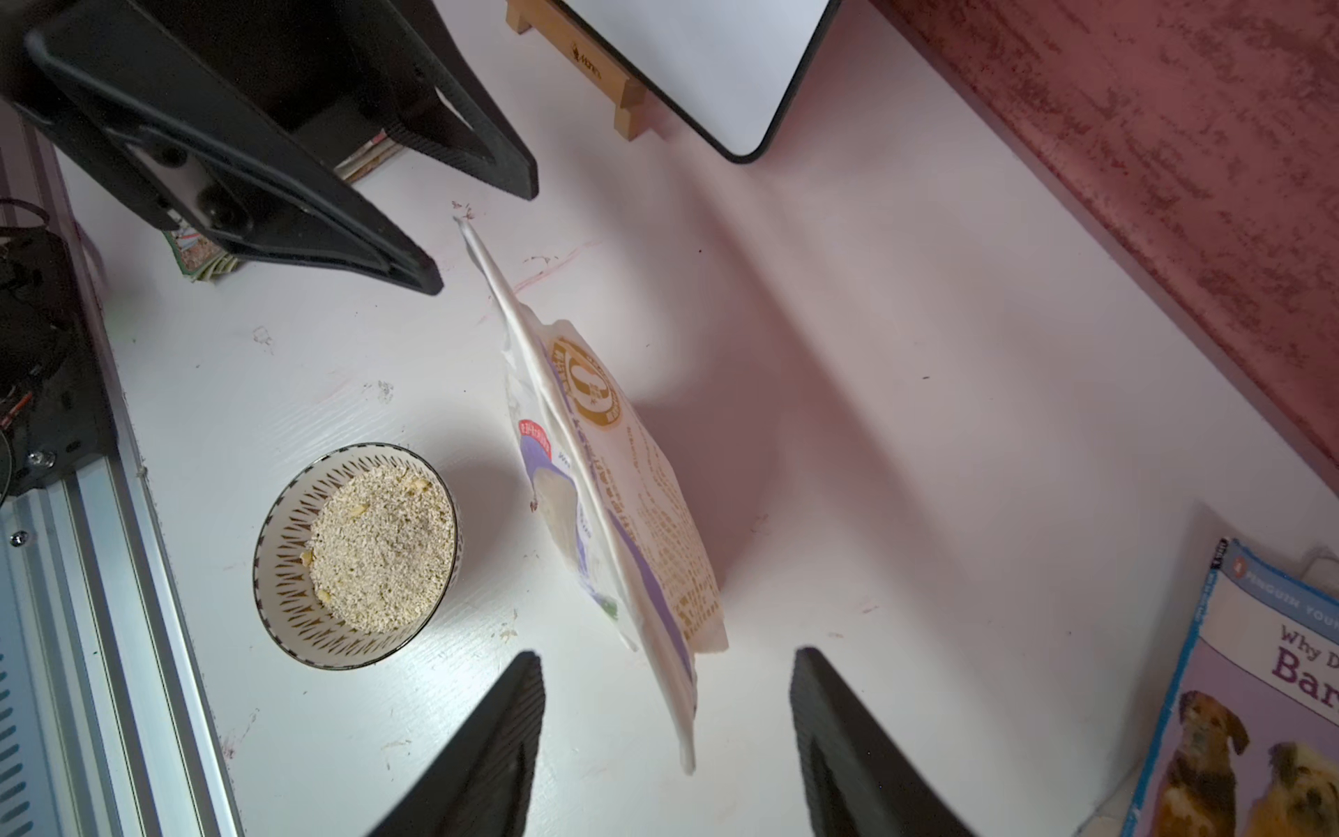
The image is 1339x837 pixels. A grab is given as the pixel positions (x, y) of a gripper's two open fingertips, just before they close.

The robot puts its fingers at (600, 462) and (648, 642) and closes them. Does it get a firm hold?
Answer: No

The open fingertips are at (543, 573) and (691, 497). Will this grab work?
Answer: Yes

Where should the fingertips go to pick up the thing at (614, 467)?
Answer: [[517, 527], [679, 455]]

